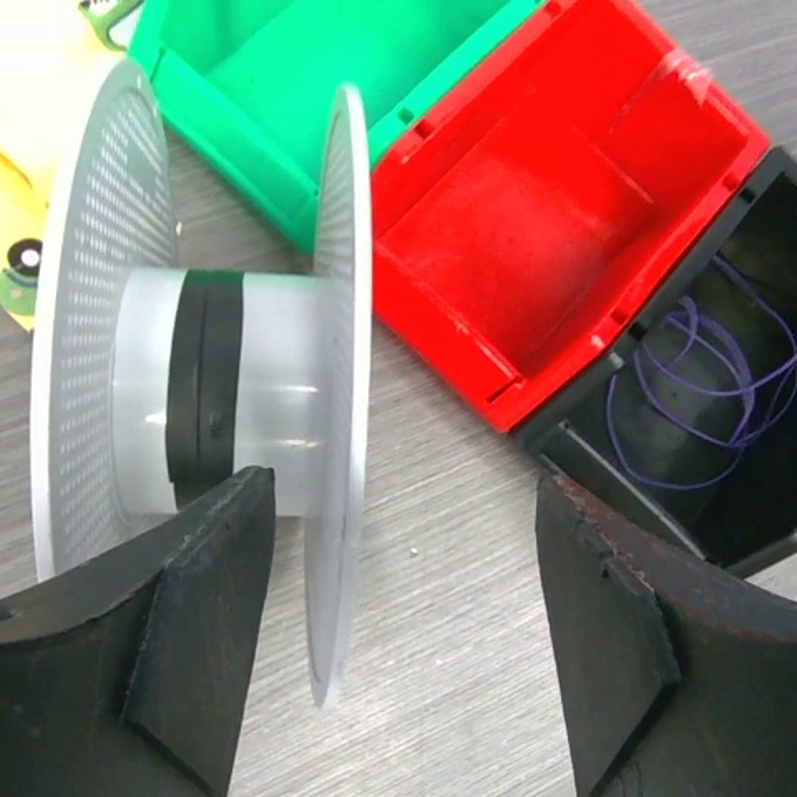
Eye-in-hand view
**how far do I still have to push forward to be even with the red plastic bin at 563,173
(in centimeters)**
27

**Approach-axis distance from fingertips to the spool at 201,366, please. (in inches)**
2

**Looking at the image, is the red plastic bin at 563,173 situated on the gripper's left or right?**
right

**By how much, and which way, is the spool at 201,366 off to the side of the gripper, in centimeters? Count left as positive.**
+6

